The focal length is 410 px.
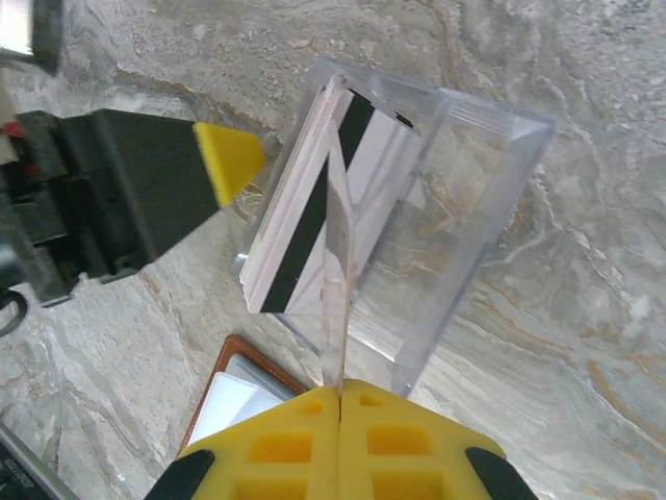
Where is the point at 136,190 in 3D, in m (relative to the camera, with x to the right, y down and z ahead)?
(-0.074, -0.023, 0.152)

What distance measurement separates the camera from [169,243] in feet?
0.53

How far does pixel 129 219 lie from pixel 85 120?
0.04 m

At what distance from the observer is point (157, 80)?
28.2cm

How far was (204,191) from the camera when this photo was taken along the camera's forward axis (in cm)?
16.3

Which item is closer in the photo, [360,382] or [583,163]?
[360,382]

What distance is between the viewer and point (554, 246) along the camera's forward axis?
0.16 metres

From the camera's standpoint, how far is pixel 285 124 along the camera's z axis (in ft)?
0.75

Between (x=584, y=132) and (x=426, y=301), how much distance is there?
95mm

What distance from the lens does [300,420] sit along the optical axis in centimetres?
7.3

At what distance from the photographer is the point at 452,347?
0.18 metres

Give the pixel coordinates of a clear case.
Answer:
(458, 198)

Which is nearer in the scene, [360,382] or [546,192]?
[360,382]

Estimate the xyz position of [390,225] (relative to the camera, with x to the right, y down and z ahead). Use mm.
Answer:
(27, -12, 198)

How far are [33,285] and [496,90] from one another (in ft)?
0.64

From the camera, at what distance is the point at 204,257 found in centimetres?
25.8

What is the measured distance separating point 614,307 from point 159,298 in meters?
0.26

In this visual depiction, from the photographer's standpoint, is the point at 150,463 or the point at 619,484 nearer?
the point at 619,484
